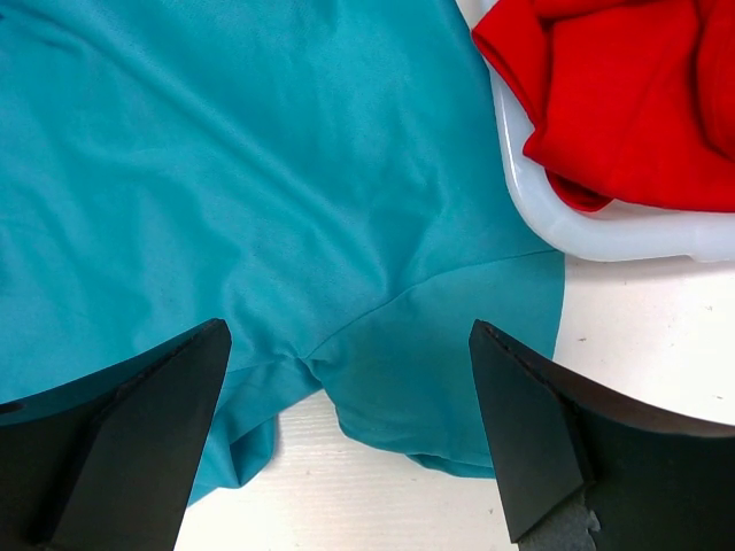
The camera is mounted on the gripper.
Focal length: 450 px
Going straight from the white plastic basket seen at (574, 235) to the spot at pixel (281, 177) covers 15.5 cm.
In this image, the depth of the white plastic basket seen at (574, 235) is roughly 16.4 cm.
The distance from the camera to the red t-shirt seen at (620, 105) is 15.5 cm.
The estimated depth of the teal t-shirt seen at (231, 172) from the camera is 25.4 cm.
distance from the spot at pixel (25, 272) to the spot at pixel (672, 147) is roughly 34.9 cm
Looking at the spot at pixel (672, 147) and the spot at pixel (6, 150), the one further back is the spot at pixel (6, 150).
From the viewpoint of this photo, the spot at pixel (281, 177) is 24.9 cm away.
The spot at pixel (133, 474) appears at a camera distance of 8.9 cm.
